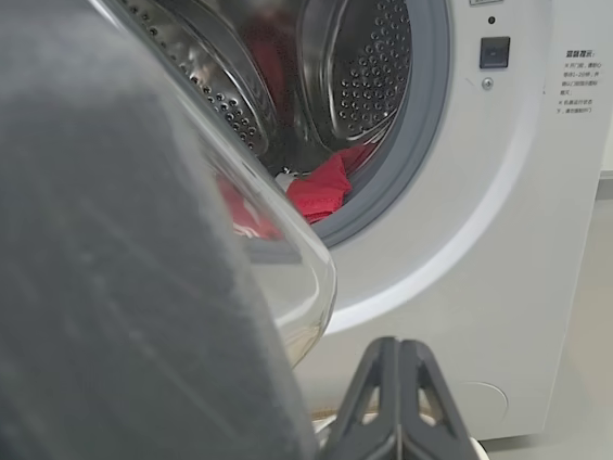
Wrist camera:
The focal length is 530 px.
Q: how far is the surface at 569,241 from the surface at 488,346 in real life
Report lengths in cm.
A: roughly 13.2 cm
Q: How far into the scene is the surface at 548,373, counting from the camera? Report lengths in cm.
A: Roughly 51.0 cm from the viewpoint.
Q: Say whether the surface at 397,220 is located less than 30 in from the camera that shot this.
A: Yes
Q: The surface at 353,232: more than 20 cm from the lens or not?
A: Yes
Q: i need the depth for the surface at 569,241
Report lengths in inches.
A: I'd estimate 16.8 in.
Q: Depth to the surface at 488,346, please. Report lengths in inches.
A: Roughly 19.3 in from the viewpoint.
